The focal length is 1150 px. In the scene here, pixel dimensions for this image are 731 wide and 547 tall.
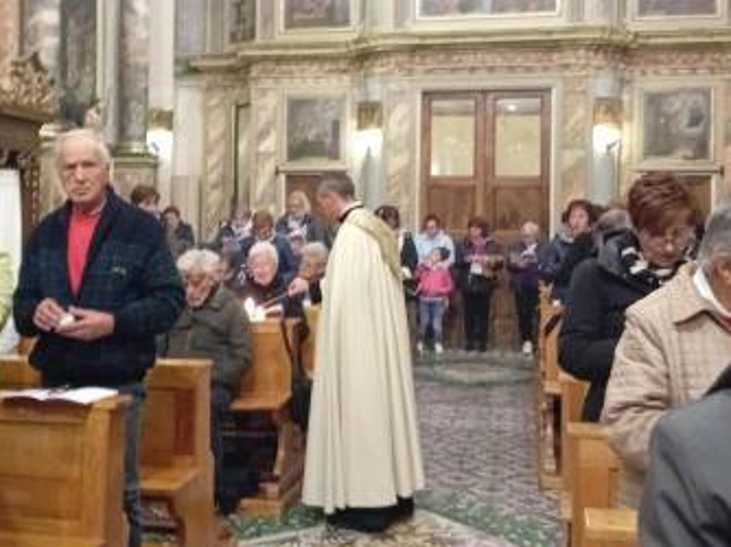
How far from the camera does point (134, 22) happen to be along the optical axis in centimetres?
1627

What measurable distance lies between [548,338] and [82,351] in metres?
4.68

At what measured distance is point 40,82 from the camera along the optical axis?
11.2 m

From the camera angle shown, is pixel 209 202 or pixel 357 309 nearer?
pixel 357 309

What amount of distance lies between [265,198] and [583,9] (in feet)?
18.2

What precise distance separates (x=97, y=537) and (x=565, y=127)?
547 inches

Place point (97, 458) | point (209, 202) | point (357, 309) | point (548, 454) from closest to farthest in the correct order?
1. point (97, 458)
2. point (357, 309)
3. point (548, 454)
4. point (209, 202)

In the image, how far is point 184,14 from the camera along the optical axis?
18677 mm

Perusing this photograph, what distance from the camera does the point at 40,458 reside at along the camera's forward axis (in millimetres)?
4019

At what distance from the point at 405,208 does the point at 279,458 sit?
35.6ft

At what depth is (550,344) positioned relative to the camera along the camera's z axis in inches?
320

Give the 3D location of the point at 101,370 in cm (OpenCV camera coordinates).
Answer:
(-99, 36, 427)

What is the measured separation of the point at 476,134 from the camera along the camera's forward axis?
1731 cm

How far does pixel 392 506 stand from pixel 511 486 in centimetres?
140

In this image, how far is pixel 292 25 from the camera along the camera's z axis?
17.5m

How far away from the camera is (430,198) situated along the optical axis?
57.7 feet

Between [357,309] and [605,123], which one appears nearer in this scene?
[357,309]

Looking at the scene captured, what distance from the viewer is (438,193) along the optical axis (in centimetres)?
1758

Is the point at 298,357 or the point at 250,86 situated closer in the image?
the point at 298,357

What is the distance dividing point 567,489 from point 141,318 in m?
1.73

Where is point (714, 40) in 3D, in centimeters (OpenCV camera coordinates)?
(500, -335, 1666)

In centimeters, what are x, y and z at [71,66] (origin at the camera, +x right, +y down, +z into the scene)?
(-385, -270, 1464)

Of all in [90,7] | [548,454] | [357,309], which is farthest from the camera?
[90,7]
